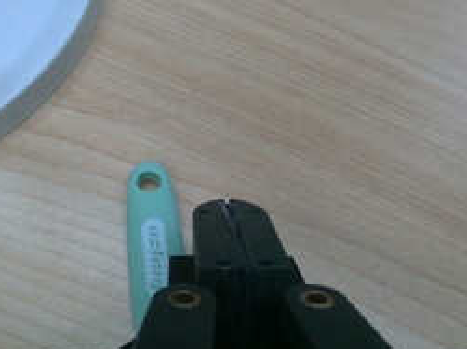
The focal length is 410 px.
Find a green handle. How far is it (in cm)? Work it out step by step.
Location: (153, 236)
Endpoints: (127, 246), (183, 246)
Size in pixels = 183 − 127 = 56 px
Real size ≈ 1.7 cm
Distance from the camera = focal length × real size ÷ size in pixels = 410 × 1.7 ÷ 56 = 12.4 cm
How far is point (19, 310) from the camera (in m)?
0.122
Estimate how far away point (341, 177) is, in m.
0.143
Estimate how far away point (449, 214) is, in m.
0.139
